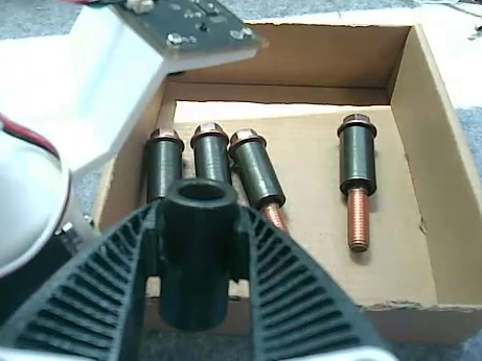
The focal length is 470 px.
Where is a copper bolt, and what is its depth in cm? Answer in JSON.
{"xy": [359, 200], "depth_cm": 22.9}
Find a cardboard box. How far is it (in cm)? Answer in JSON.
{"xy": [433, 281], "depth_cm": 21.5}
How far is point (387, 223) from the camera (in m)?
0.233
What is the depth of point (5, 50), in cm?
31.9
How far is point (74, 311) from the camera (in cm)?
8.5
